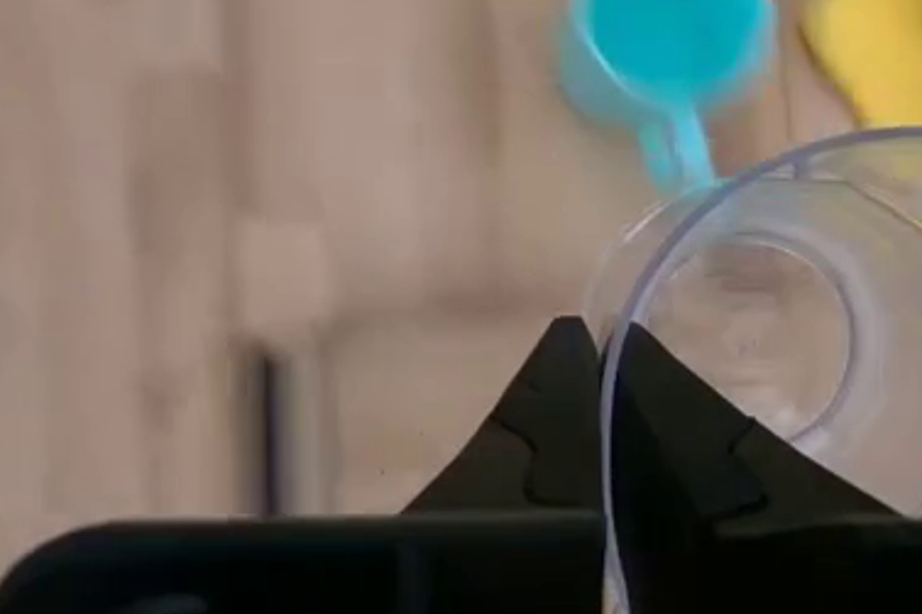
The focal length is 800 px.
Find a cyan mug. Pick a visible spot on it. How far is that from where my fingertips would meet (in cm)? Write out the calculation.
Where the fingertips would meet: at (616, 351), depth ≈ 10.9 cm
Cyan mug: at (668, 42), depth ≈ 36.6 cm
Forward = object depth - fingertip depth = 36.6 - 10.9 = 25.7 cm
Right of the fingertips ≈ 4.9 cm
Down from the fingertips ≈ -9.8 cm
Straight-line distance = sqrt(forward^2 + right^2 + down^2) = sqrt(25.7^2 + 4.9^2 + (-9.8)^2) = 27.9 cm
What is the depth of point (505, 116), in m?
0.426
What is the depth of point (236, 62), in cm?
40.8
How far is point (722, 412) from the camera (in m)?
0.078
